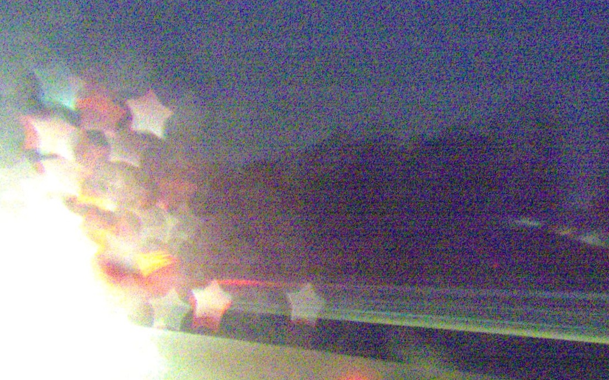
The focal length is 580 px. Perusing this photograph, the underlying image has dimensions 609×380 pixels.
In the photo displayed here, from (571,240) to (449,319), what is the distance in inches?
1303

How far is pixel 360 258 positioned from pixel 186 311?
3593cm

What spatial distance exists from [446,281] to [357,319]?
31571 mm

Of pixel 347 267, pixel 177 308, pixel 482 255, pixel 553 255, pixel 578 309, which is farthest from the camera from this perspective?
pixel 347 267

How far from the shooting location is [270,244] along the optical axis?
54.5m

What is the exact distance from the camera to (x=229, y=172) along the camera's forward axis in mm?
2830

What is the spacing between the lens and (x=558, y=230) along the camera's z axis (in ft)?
122

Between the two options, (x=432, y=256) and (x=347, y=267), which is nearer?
(x=432, y=256)

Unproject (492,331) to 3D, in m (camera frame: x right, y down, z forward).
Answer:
(1.64, 1.20, 4.91)

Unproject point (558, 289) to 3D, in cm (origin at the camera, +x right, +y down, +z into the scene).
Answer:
(1404, 536, 3136)

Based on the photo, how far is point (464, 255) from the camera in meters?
38.1

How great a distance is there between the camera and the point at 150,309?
336 inches

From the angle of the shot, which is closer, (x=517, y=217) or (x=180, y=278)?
(x=517, y=217)

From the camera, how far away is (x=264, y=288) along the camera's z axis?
4335 centimetres

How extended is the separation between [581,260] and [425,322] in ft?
101

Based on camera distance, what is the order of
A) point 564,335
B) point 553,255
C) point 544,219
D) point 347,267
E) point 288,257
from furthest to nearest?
point 288,257, point 347,267, point 544,219, point 553,255, point 564,335

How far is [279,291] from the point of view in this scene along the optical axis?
41.2 metres

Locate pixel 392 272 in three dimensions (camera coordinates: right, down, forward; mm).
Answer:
(6118, 5597, 39754)

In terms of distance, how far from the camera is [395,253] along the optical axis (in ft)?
140

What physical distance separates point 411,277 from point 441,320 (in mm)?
33606

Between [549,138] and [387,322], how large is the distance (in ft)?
129

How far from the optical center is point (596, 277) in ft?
101

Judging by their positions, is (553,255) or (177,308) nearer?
(177,308)
